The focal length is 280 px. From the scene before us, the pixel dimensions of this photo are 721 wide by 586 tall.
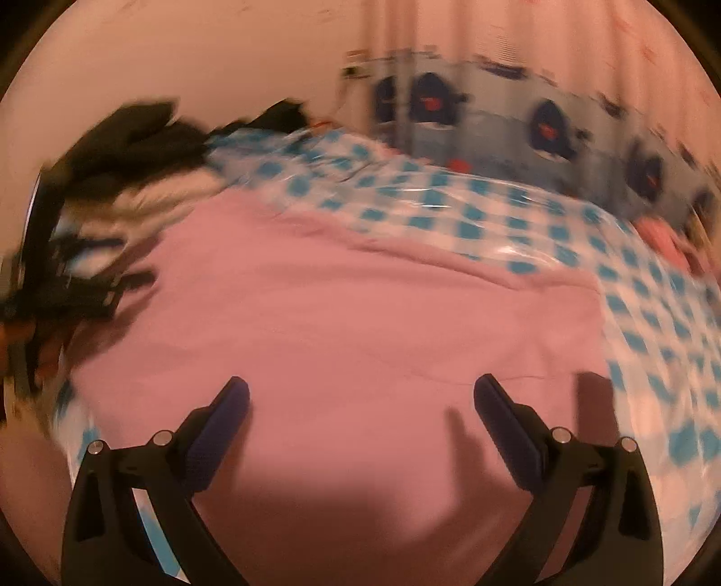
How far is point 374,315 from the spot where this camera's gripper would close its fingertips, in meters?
0.082

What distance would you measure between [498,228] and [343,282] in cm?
48.4

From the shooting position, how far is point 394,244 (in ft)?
0.869

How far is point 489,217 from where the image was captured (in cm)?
60.3

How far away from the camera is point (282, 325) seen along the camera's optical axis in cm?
19.9

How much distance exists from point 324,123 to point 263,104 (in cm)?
31.1

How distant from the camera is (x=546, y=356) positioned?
6.47 inches

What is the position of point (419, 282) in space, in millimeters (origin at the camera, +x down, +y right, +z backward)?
(-15, 48, -232)

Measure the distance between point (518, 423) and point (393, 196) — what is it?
67.8cm

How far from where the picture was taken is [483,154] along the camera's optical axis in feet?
2.789

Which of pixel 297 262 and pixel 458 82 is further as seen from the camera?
pixel 458 82

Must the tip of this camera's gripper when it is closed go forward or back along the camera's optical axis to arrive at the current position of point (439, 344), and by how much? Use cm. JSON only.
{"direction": "forward", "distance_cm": 5.7}

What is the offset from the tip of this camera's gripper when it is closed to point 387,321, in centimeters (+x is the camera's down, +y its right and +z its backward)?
(-2.1, 1.7, -7.3)

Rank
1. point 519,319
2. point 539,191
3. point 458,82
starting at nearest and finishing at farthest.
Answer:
point 519,319
point 539,191
point 458,82

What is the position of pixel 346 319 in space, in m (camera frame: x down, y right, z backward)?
(0.014, -0.012, -0.204)

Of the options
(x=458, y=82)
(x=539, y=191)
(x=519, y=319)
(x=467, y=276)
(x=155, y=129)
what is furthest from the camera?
(x=458, y=82)

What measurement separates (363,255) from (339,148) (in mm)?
670

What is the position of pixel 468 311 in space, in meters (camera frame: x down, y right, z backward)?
(0.009, 0.084, -0.208)

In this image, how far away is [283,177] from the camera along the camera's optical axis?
0.670 metres

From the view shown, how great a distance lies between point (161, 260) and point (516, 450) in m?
0.335

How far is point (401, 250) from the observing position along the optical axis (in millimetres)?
261

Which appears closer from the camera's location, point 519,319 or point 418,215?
point 519,319

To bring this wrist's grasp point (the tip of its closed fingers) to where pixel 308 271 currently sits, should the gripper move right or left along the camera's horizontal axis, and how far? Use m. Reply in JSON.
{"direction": "left", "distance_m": 0.049}

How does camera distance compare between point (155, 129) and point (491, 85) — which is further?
point (491, 85)

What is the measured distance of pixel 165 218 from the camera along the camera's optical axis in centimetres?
45.4

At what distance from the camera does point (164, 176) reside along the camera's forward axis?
0.441 m

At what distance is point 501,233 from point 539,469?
0.579 m
